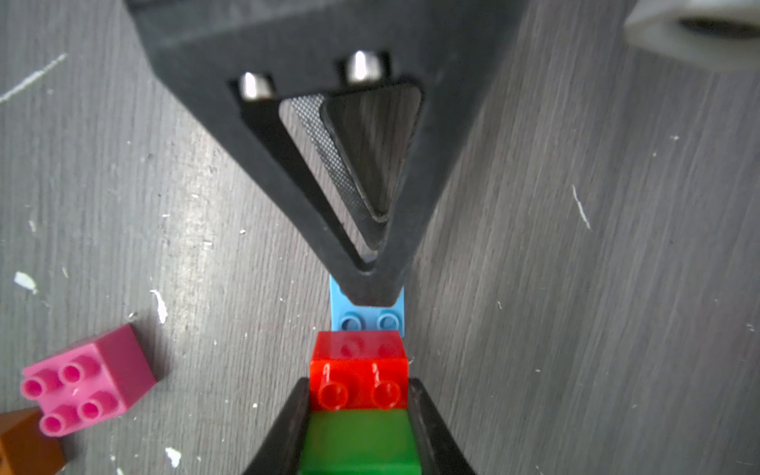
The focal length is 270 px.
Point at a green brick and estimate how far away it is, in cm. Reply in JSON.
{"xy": [360, 441], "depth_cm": 7.3}
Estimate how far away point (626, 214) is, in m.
0.14
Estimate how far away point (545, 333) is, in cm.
14.1
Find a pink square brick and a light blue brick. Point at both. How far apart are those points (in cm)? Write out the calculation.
Pink square brick: at (91, 381), depth ≈ 11.1 cm
Light blue brick: at (349, 317), depth ≈ 11.0 cm
Difference in the image plane ≈ 11.1 cm
Depth difference = 11.1 - 11.0 = 0.1 cm
Straight-line distance = √(difference in the image plane² + depth difference²) = √(11.1² + 0.1²) = 11.1 cm
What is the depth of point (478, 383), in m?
0.14
